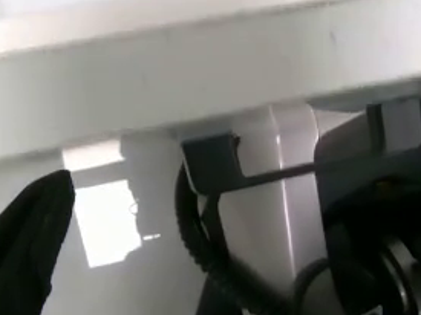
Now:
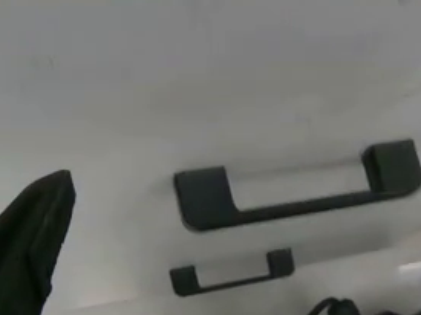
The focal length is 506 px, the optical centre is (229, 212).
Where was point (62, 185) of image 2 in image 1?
on the gripper
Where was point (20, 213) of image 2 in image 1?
on the gripper
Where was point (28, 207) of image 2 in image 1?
on the gripper
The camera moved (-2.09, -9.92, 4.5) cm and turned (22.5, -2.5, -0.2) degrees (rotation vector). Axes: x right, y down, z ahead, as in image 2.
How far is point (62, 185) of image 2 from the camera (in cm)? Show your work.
In image 1: it moves with the camera, so can't triangulate
Depth: about 12.5 cm
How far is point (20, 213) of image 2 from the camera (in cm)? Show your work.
In image 1: it moves with the camera, so can't triangulate
Depth: about 11.1 cm
